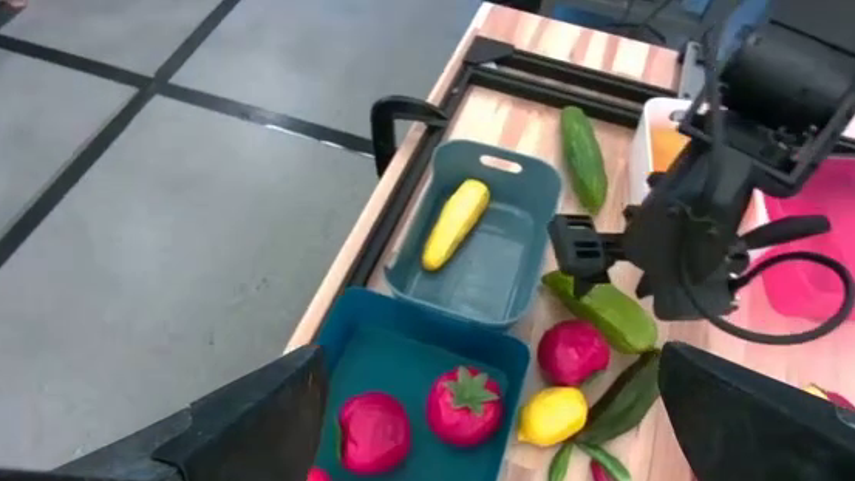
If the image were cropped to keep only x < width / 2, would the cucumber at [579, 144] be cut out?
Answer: yes
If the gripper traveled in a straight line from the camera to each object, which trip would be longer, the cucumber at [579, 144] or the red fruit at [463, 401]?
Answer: the cucumber
